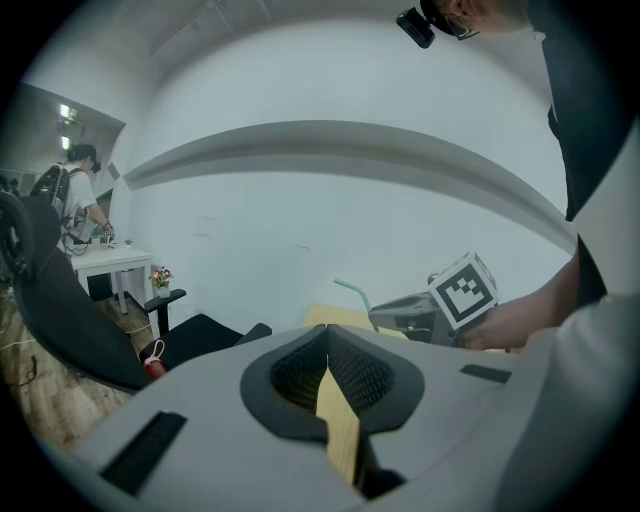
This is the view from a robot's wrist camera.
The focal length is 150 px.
[request] Taking depth into account, what's the distance between the spot at (418, 261) and the spot at (244, 149)? Roughly is fine. Reply in plain English.
[reply] The straight-line distance between the spot at (418, 261) and the spot at (244, 149) is 1063 millimetres.
[request] What's the depth of the spot at (244, 149) in this frame? Roughly is fine. Reply in plain English.
[reply] The camera sees the spot at (244, 149) at a depth of 688 millimetres.
[request] Range to the spot at (388, 277)? Roughly is fine. Reply in plain English.
[reply] The camera is separated from the spot at (388, 277) by 632 millimetres.
[request] How far does the spot at (322, 288) lie from the point of view of this shot? Roughly is fine. Reply in plain English.
[reply] The camera depth at the spot at (322, 288) is 675 millimetres.
